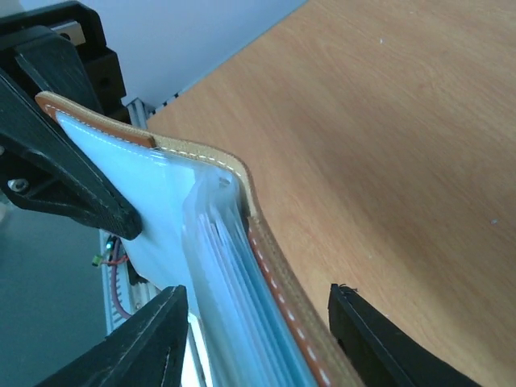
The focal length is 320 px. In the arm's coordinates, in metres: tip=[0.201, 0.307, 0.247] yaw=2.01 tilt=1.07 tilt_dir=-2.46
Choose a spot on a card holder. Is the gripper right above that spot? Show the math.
Card holder: pixel (206, 241)
Where the gripper would land: (257, 303)
Error right in the picture ~ 0.003 m
Error up in the picture ~ 0.005 m
Picture right, in the arm's axes = (cos(yaw), sin(yaw)) = (cos(2.01), sin(2.01)) = (-0.425, 0.905)
Picture up, in the arm's axes = (-sin(yaw), cos(yaw)) = (-0.905, -0.425)
Move = error right * picture right + error up * picture up = 0.003 * (-0.425, 0.905) + 0.005 * (-0.905, -0.425) = (-0.006, 0.001) m
Target = tip + move = (0.201, 0.307) + (-0.006, 0.001) = (0.195, 0.308) m
Length of the move = sqrt((-0.006)**2 + 0.001**2) = 0.006 m
Lined up (within 0.02 m)? 0.006 < 0.02, so yes
